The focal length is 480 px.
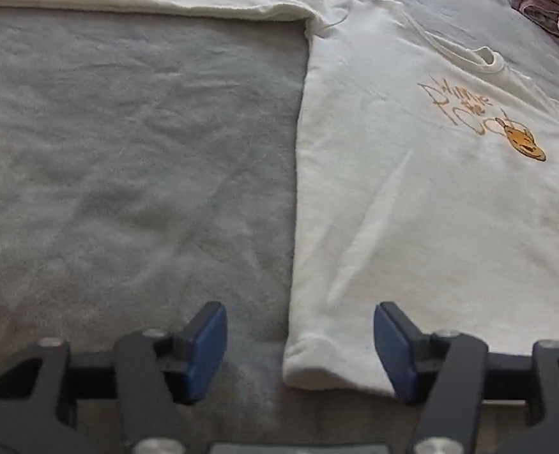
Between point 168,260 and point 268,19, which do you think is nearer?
point 168,260

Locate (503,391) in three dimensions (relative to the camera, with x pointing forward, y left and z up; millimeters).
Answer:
(89, -47, -35)

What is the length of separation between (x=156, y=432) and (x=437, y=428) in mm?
43

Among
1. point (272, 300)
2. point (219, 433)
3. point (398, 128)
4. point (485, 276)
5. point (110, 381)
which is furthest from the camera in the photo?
point (398, 128)

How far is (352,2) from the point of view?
464 millimetres

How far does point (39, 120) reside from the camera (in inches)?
8.42

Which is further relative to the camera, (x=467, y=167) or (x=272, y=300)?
(x=467, y=167)

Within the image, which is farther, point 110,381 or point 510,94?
point 510,94

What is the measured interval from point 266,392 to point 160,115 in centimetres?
15.6

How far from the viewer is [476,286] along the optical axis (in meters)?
0.244

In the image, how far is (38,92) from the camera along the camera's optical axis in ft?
0.742

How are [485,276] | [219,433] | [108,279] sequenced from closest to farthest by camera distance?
[219,433], [108,279], [485,276]

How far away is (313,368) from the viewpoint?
166mm

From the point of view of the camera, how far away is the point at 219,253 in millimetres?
201

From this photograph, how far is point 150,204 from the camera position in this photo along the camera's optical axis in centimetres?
20.5

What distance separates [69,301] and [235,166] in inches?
4.49

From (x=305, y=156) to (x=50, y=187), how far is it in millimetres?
137

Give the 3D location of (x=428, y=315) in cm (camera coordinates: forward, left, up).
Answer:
(21.6, -7.0, -4.3)

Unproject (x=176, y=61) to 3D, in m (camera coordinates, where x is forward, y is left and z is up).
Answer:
(0.287, 0.067, 0.105)

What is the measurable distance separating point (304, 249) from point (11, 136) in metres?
0.150

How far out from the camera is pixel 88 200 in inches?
7.61

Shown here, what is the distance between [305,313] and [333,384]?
3.2 centimetres

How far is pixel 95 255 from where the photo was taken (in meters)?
0.176
